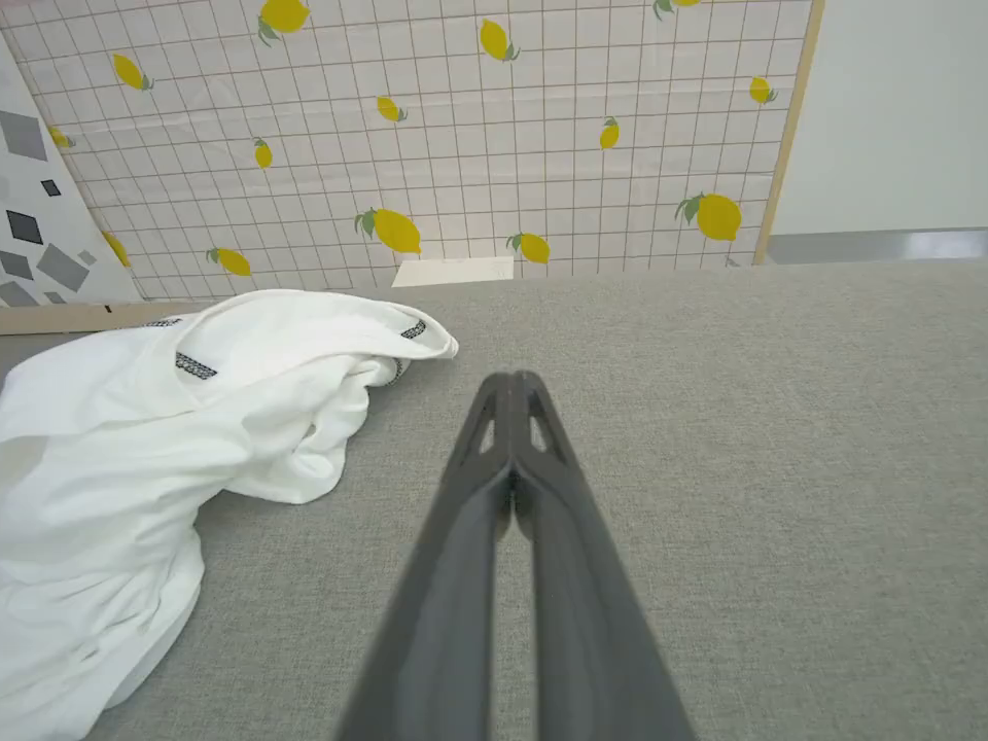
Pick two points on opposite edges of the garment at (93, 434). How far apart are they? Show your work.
True span ≈ 11.8 cm
Edge pixels: (21, 363), (200, 539)
Span in pixels = √((200 − 21)² + (539 − 363)²) = 251 px
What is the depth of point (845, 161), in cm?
101.0
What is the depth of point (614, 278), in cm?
44.1
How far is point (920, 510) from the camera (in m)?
0.228
